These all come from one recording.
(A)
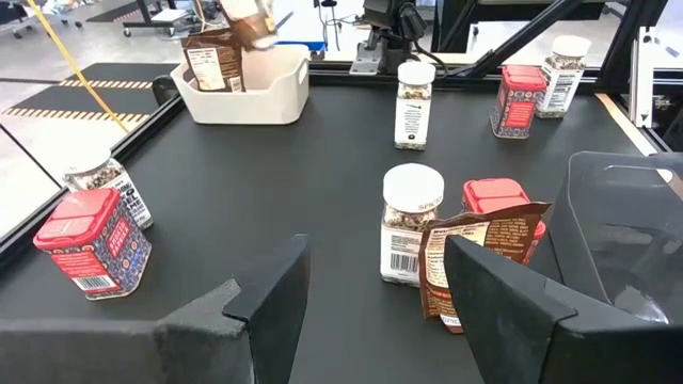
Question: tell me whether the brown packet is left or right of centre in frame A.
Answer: right

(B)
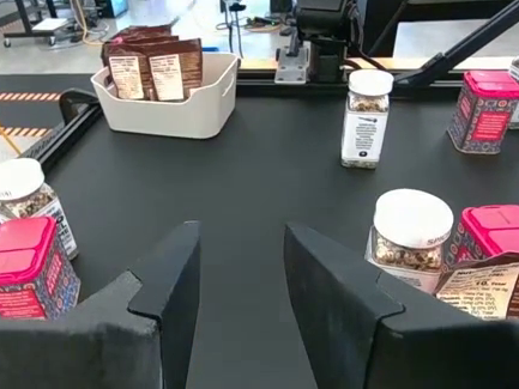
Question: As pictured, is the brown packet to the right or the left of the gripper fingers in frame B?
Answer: right

